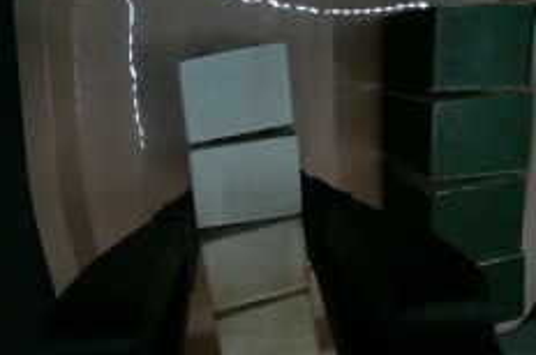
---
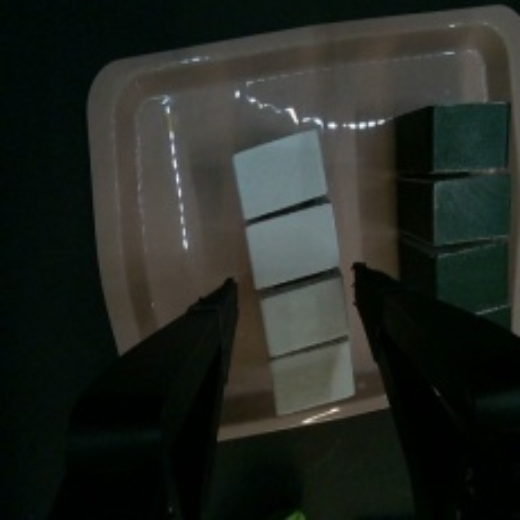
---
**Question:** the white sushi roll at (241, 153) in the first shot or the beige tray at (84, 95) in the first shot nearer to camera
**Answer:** Going with the white sushi roll.

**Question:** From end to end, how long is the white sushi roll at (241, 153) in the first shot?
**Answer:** It's 34 mm long.

